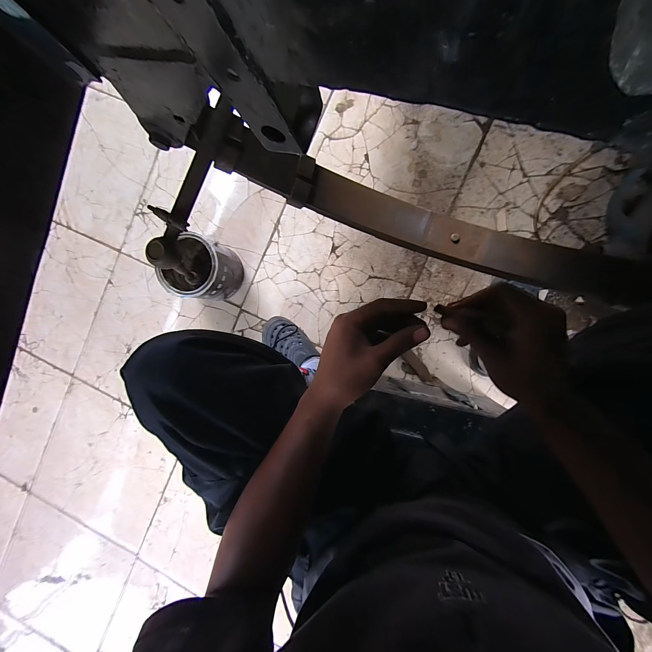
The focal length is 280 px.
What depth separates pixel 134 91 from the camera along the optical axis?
0.28 m

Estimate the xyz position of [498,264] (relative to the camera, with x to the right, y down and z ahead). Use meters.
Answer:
(0.286, -0.103, 0.470)

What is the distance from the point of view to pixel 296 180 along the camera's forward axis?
0.43 metres

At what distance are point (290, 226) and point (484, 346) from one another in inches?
24.09

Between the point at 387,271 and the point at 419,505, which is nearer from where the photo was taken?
the point at 419,505

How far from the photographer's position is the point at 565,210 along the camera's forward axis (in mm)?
680

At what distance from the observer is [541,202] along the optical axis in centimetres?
67.7

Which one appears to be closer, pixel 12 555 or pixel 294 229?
pixel 294 229

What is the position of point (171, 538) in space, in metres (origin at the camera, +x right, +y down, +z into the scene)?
(-0.437, 0.603, 0.801)

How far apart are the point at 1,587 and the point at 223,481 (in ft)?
3.82

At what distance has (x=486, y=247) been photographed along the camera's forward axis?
0.47 metres

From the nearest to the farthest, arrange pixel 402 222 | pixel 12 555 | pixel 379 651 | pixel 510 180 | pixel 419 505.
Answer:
pixel 379 651
pixel 419 505
pixel 402 222
pixel 510 180
pixel 12 555

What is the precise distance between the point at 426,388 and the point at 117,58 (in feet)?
2.43

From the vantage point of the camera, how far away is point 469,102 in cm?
17.8

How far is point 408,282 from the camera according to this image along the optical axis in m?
0.73

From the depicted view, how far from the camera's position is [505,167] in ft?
2.25

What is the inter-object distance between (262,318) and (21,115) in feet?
1.87

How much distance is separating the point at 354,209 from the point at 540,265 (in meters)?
0.31

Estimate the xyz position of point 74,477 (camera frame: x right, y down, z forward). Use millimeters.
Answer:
(-729, 441, 820)

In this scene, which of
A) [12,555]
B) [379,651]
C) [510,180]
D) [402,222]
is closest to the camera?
[379,651]

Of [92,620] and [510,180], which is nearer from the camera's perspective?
[510,180]

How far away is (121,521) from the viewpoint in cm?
82.9

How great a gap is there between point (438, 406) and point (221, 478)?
378 millimetres
